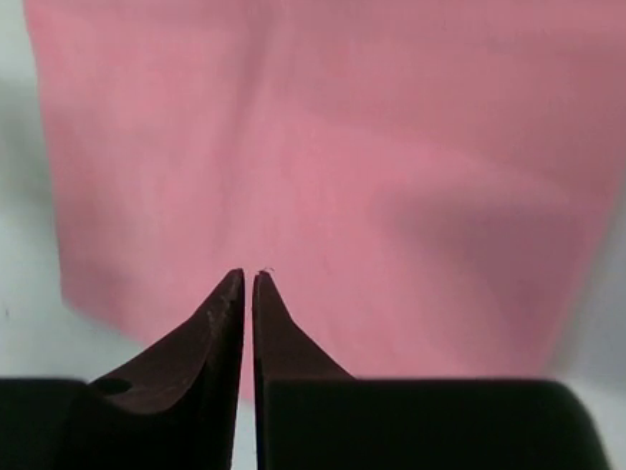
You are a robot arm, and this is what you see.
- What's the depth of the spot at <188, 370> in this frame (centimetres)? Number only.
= 8.3
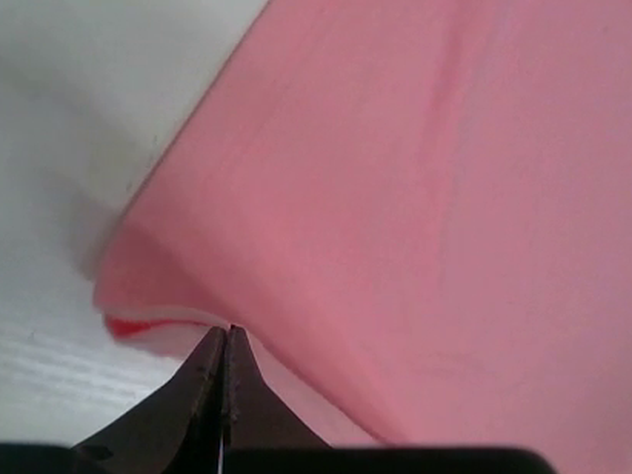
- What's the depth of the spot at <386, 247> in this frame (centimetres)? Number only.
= 26.8
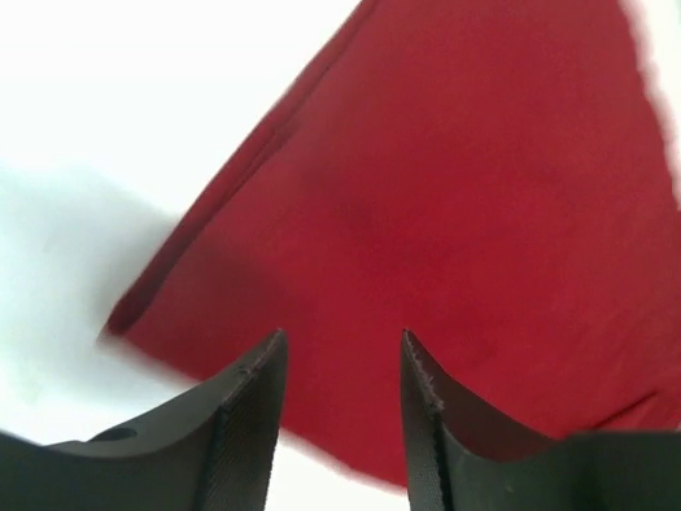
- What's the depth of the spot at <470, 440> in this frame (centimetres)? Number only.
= 7.2
